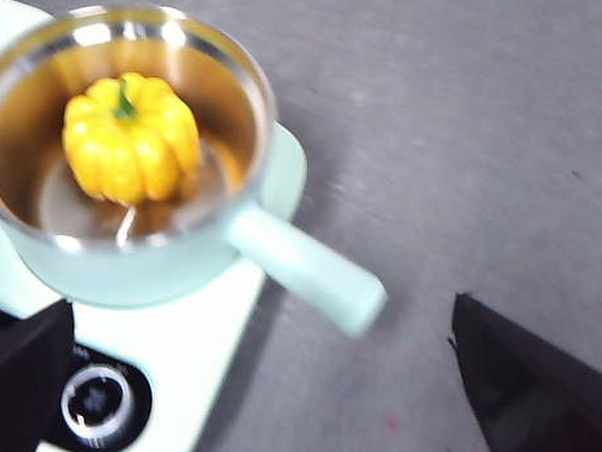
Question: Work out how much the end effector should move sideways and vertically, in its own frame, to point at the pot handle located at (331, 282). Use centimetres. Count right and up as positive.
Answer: (3.3, -7.6)

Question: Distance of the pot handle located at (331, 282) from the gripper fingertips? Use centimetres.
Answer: 16.0

